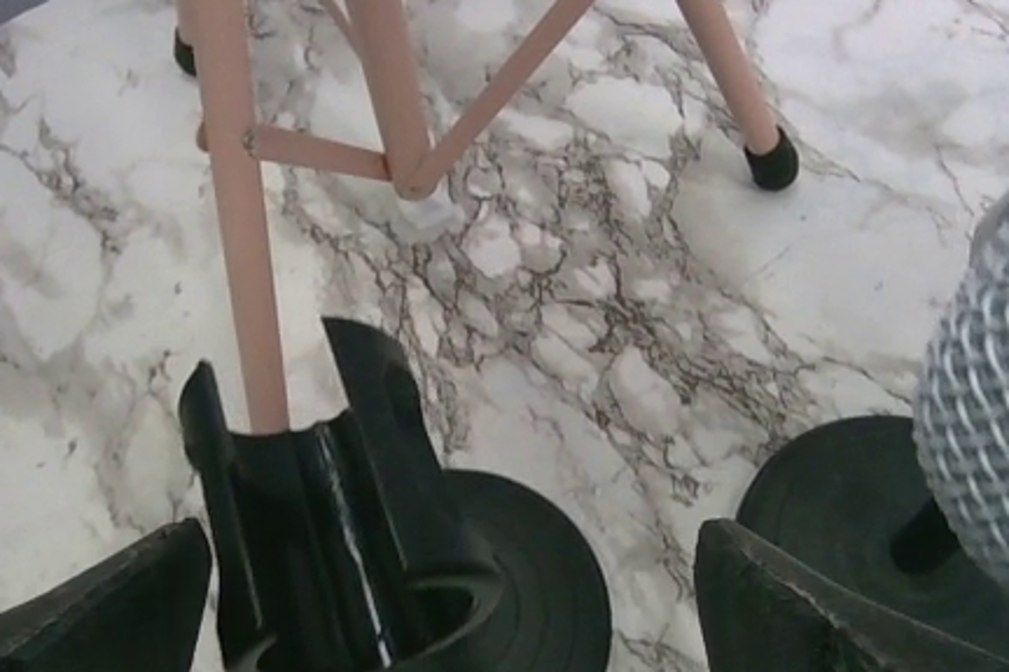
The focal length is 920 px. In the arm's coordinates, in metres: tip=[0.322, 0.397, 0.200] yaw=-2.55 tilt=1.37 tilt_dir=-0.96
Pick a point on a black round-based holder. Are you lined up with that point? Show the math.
Black round-based holder: at (409, 593)
Spot straight below the gripper: (445, 544)
Error right in the image ≈ -0.004 m
Error up in the image ≈ -0.010 m
Image right, in the arm's axes = (cos(yaw), sin(yaw)) = (cos(-2.55), sin(-2.55)) = (-0.830, -0.558)
Image up, in the arm's axes = (-sin(yaw), cos(yaw)) = (0.558, -0.830)
Move = error right * image right + error up * image up = -0.004 * (-0.830, -0.558) + (-0.010) * (0.558, -0.830) = (-0.002, 0.011) m
Goal = tip + move = (0.322, 0.397) + (-0.002, 0.011) = (0.320, 0.408) m
Length of the move = sqrt((-0.002)^2 + 0.011^2) = 0.011 m
Lined up (within 0.02 m)? 0.011 < 0.02, so yes
